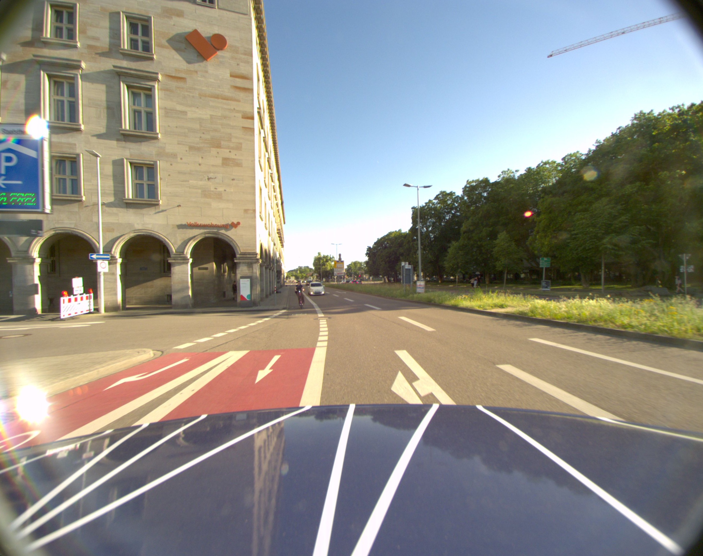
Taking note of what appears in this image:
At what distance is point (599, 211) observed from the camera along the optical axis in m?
20.3

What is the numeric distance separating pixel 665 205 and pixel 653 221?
137 centimetres

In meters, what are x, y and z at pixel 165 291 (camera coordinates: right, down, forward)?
(-13.29, 0.76, 17.46)

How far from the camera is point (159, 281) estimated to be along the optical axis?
17382 millimetres

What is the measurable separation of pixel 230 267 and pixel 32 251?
11550 mm

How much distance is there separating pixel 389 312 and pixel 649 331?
829 centimetres

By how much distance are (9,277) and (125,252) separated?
8245 millimetres

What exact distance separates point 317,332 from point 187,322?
272 inches

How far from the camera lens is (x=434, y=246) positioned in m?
50.3

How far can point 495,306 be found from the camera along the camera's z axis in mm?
11624

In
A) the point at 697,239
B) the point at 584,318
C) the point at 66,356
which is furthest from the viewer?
the point at 697,239

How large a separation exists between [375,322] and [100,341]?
29.5 ft

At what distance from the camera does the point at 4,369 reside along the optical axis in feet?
16.3

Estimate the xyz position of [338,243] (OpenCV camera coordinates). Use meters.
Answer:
(-2.85, -7.42, 49.96)

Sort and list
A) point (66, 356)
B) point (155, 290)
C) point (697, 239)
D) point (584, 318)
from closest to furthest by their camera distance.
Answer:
1. point (66, 356)
2. point (584, 318)
3. point (155, 290)
4. point (697, 239)

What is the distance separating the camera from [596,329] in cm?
663

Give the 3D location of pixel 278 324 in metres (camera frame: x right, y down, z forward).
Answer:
(-3.15, 1.84, 10.41)

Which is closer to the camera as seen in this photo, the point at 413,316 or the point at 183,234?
the point at 413,316

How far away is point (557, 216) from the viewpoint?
91.8ft

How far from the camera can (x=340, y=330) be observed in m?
8.46

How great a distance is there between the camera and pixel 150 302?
56.6 ft

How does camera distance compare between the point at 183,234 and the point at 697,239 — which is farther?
the point at 697,239
